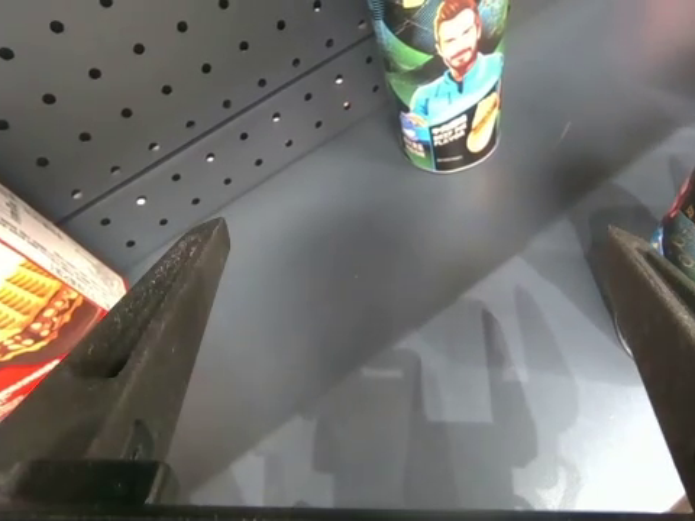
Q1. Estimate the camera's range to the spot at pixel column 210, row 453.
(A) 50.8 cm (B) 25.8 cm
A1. (B) 25.8 cm

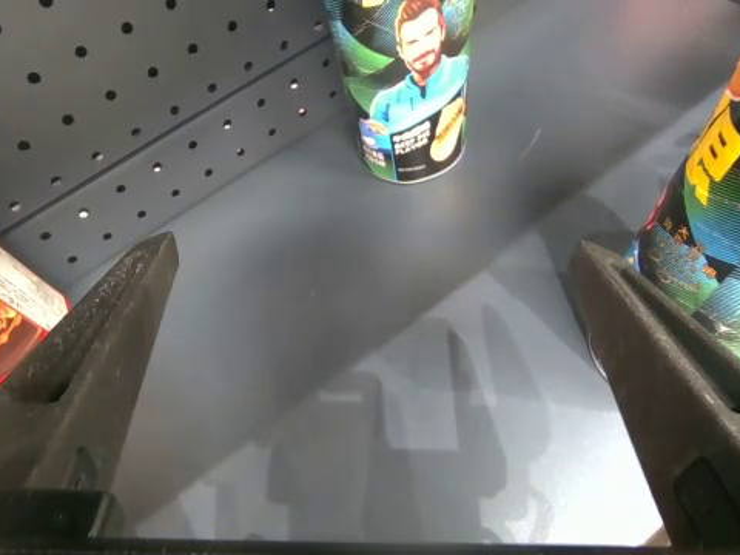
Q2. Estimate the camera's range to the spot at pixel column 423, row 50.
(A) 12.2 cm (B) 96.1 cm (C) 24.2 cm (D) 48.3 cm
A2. (C) 24.2 cm

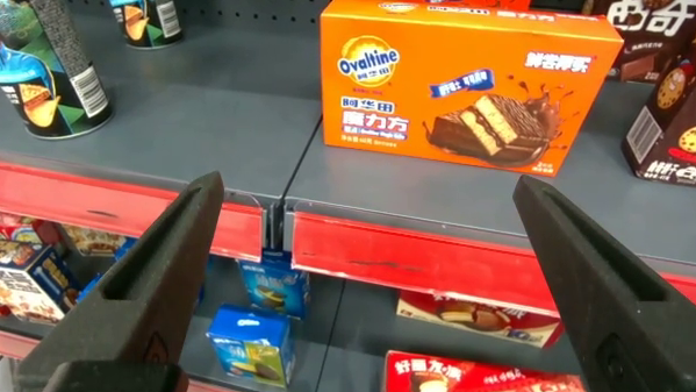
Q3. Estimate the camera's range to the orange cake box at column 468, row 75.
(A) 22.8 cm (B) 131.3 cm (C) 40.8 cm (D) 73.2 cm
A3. (A) 22.8 cm

